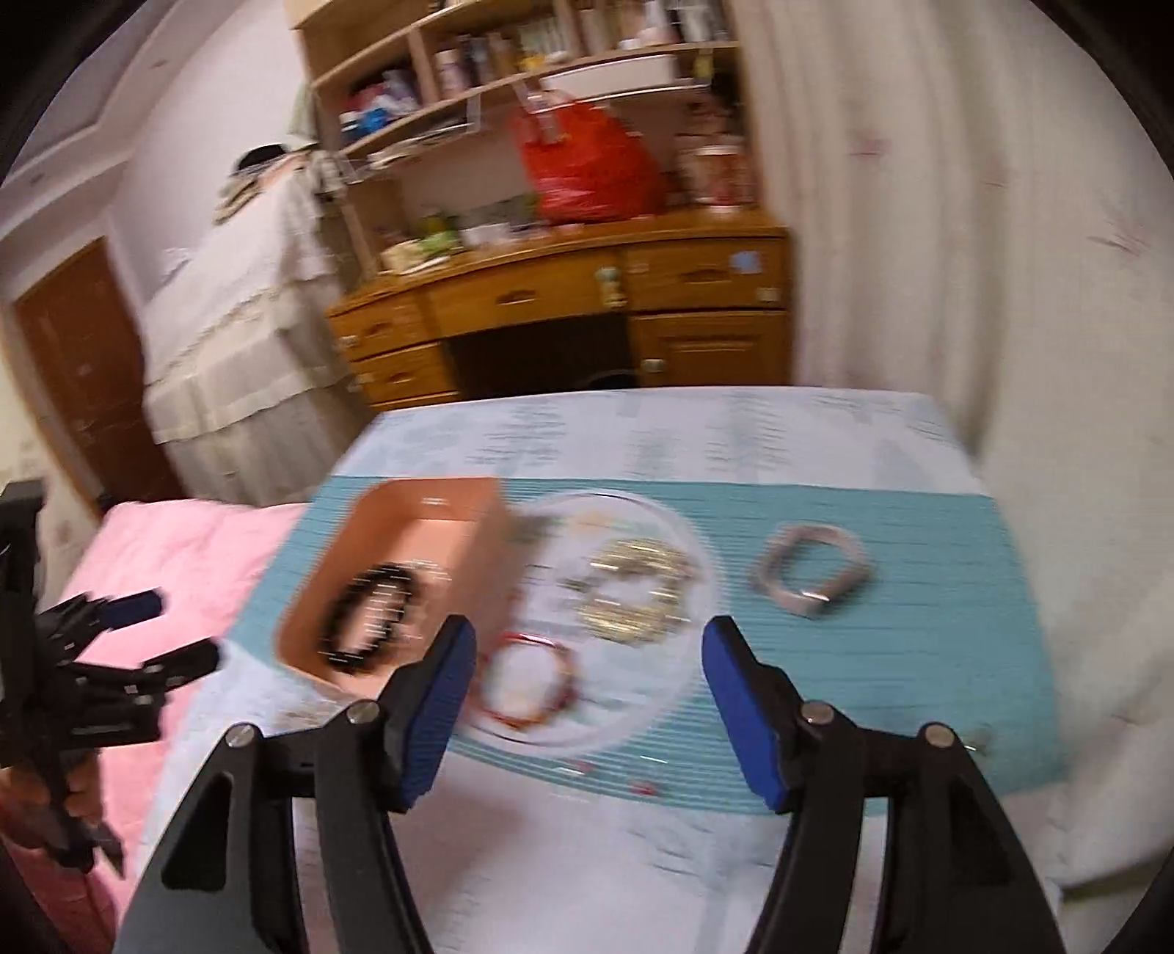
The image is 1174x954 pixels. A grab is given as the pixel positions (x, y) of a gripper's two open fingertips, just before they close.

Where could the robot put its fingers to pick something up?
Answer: [[748, 553], [879, 589]]

